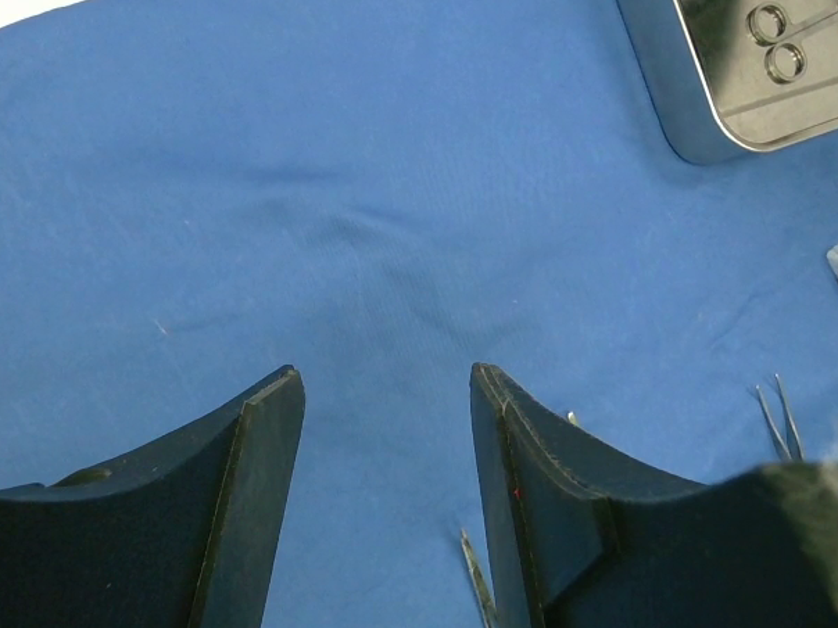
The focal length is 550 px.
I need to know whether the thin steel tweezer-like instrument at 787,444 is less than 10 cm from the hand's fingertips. no
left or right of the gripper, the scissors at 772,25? right
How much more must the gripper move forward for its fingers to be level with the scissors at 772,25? 11.0 in
